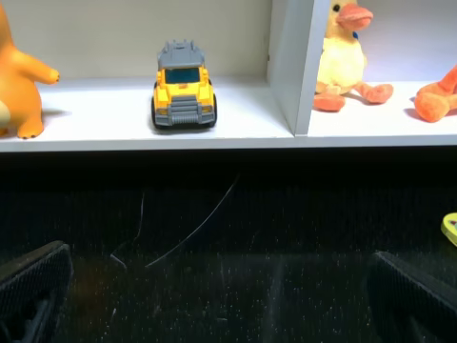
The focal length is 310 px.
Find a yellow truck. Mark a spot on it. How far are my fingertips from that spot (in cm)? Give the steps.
Where the fingertips would meet: at (203, 286), depth ≈ 9.6 cm
Yellow truck: at (185, 106), depth ≈ 28.2 cm
Forward = object depth − fingertip depth = 28.2 − 9.6 = 18.6 cm
Right of the fingertips ≈ -1.6 cm
Down from the fingertips ≈ -9.6 cm
Straight-line distance = √(forward² + right² + down²) = √(18.6² + (-1.6)² + (-9.6)²) = 21.0 cm
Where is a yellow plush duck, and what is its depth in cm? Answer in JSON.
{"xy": [349, 17], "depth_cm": 31.7}
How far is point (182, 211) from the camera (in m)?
0.354
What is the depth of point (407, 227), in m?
0.320
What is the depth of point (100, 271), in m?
0.285
